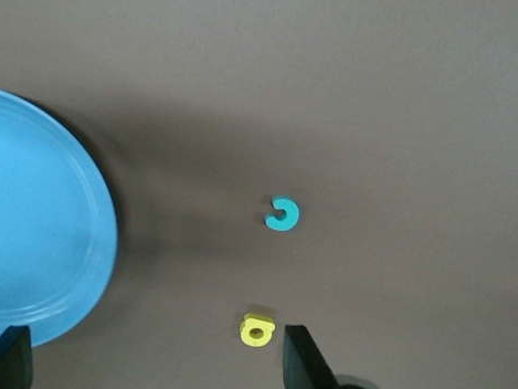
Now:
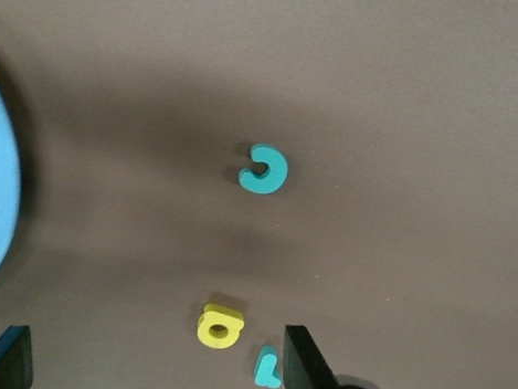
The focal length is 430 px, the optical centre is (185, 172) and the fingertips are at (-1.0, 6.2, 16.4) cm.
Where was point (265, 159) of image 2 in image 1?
[283, 207]
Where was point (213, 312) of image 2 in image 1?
[251, 319]
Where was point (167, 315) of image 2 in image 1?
[217, 324]
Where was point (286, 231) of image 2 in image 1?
[301, 255]
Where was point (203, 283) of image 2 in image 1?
[242, 297]
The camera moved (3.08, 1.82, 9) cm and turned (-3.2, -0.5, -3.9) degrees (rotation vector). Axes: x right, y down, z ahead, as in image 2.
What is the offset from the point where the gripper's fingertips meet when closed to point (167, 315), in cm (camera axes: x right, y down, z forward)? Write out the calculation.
Match in image 1: (217, 324)
Lens distortion: small
Corrected for the turn = (217, 324) rotated by (3.2, 0.5, 3.9) degrees = (211, 299)
Parallax in x = 211 - 167 = 44 px
Pixels from centre = 211 - 185 = 26 px
Depth = (focal length * move right - pixels from centre * move ahead) / parallax = (430 * 3.08 - 26 * 9) / 44 = (1324.4 - 234) / 44 = 1090.4 / 44 = 24.8 cm
Right of the camera = (x - centre x) * depth / focal length = (167 - 185) * 24.8 / 430 = -1.0 cm
Down from the camera = (y - centre y) * depth / focal length = (315 - 172) * 24.8 / 430 = 8.2 cm
From the fingertips = (right, down, depth) - fingertips = (-1.0, 8.2, 24.8) - (-1.0, 6.2, 16.4) = (0.0, 2.0, 8.4) cm
Would closing now pinch that exact spot? no
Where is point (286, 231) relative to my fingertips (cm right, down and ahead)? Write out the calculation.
Match in image 1: (301, 255)
Lens distortion: small
Corrected for the turn = (301, 255) rotated by (3.2, 0.5, 3.9) degrees = (299, 238)
Parallax in x = 299 - 286 = 13 px
Pixels from centre = 299 - 185 = 114 px
Depth = (focal length * move right - pixels from centre * move ahead) / parallax = (430 * 3.08 - 114 * 9) / 13 = (1324.4 - 1026) / 13 = 298.4 / 13 = 23.0 cm
Right of the camera = (x - centre x) * depth / focal length = (286 - 185) * 23.0 / 430 = 5.4 cm
Down from the camera = (y - centre y) * depth / focal length = (231 - 172) * 23.0 / 430 = 3.2 cm
From the fingertips = (right, down, depth) - fingertips = (5.4, 3.2, 23.0) - (-1.0, 6.2, 16.4) = (6.4, -3.0, 6.6) cm
Would closing now pinch that exact spot? no
